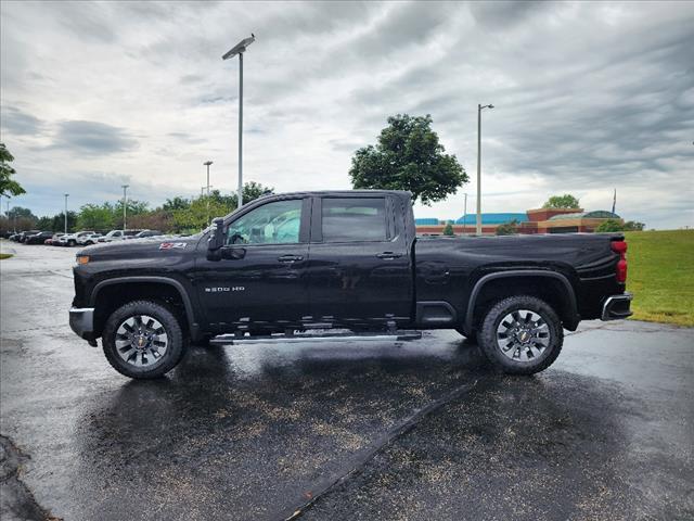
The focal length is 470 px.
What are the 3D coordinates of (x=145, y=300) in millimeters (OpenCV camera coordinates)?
(-2307, 454, 5355)

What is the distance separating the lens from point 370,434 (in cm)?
372

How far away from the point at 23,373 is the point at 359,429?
4.30 metres

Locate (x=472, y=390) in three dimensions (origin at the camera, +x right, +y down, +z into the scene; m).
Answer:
(1.27, 1.32, 4.75)

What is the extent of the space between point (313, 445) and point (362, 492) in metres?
0.74

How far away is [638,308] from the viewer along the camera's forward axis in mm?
9797

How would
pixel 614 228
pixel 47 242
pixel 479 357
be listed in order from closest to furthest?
pixel 479 357 → pixel 614 228 → pixel 47 242

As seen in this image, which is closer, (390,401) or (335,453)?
(335,453)

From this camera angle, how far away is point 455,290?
5238 mm

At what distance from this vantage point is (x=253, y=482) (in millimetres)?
3029

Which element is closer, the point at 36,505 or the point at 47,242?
the point at 36,505

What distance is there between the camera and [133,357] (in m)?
5.20

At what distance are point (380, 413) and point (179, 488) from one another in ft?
5.98

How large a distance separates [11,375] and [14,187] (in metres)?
26.6

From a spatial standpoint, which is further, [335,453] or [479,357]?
[479,357]

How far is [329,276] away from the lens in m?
5.16

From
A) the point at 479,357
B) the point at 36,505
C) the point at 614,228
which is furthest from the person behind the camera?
the point at 614,228

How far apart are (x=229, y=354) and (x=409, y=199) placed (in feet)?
10.4

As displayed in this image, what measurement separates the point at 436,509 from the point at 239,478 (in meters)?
1.29

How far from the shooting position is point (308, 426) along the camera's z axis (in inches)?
154

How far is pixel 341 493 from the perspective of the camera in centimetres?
289

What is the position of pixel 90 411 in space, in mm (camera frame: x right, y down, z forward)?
(-2373, 1400, 4320)

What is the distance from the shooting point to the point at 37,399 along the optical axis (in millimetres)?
4676
